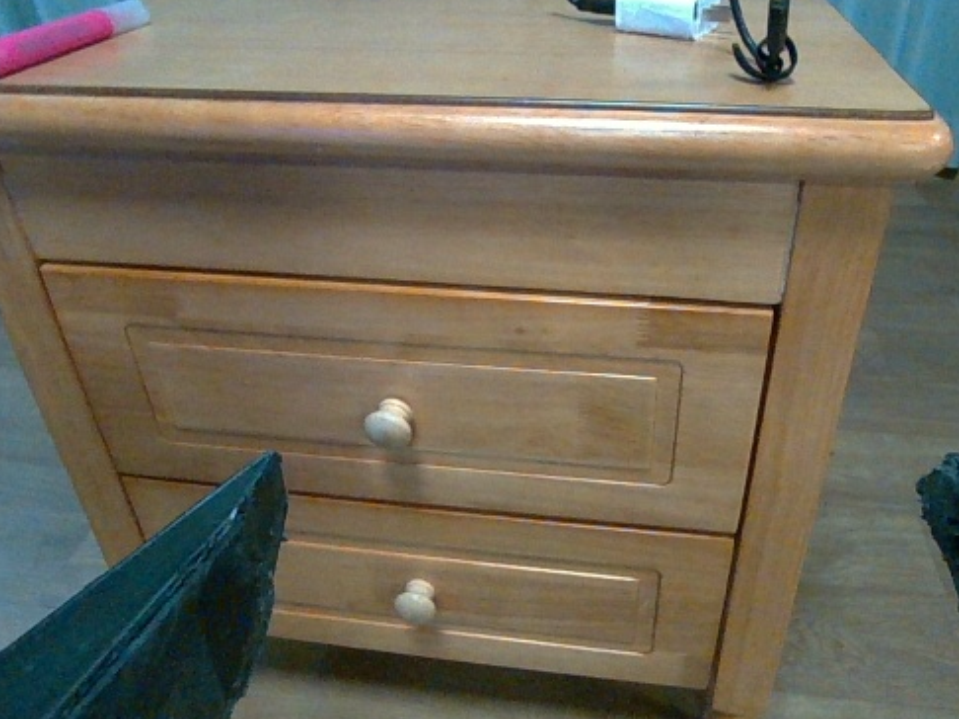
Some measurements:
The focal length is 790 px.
Guess how far the pink marker at column 8, row 54 is from the lens. Roughly is fine. Reply in plain English.
=> 36 cm or so.
Length of the straight line joining the whole drawer at column 464, row 228 and the round wooden knob at column 391, row 425? Roughly is fine. Reply in plain English.
=> About 11 cm, straight-line.
How much length does the whole drawer at column 464, row 228 have? Roughly is fine. Reply in plain English.
=> Maybe 37 cm.
